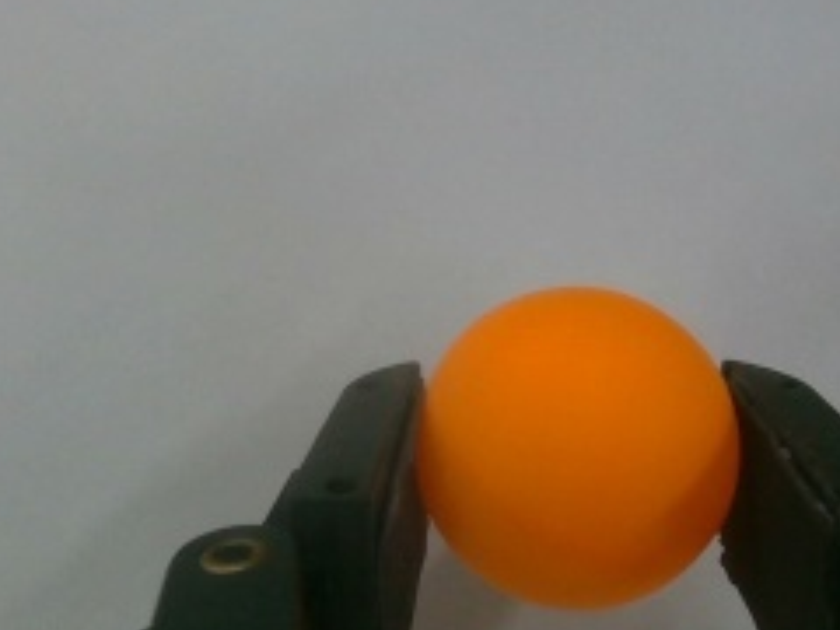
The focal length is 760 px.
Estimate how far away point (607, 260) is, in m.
0.173
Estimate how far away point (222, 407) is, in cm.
13.7
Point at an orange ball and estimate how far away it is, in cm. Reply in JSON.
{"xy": [575, 460], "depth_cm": 6.9}
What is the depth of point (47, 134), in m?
0.163
